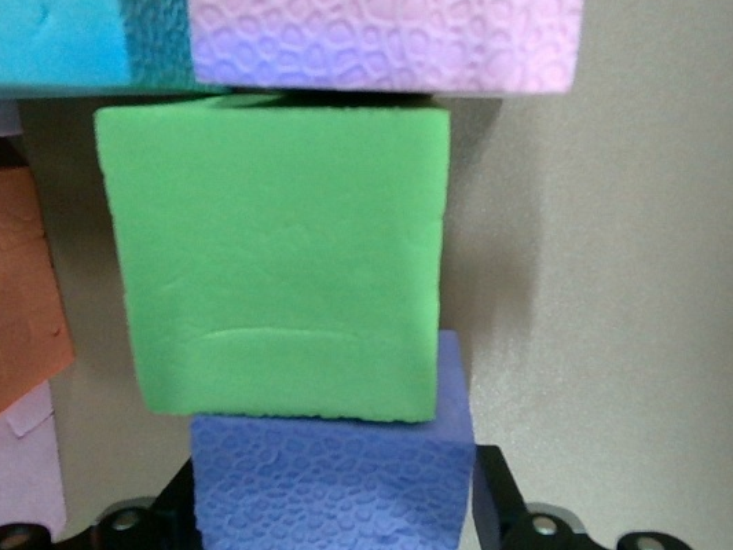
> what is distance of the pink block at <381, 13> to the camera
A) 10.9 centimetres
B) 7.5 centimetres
B
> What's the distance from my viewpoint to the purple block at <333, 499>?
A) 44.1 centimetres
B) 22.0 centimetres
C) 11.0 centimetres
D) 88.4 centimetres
C
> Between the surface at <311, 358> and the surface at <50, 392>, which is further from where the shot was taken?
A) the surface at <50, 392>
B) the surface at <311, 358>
A
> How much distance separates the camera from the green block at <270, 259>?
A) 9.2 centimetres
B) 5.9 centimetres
A
